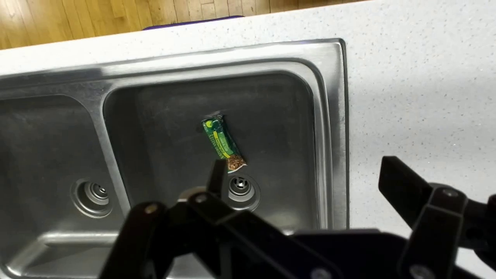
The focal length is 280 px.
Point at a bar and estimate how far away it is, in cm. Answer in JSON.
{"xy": [222, 139], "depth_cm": 58.4}
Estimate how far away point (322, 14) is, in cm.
38.6
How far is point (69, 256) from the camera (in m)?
0.732
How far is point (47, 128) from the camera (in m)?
0.656
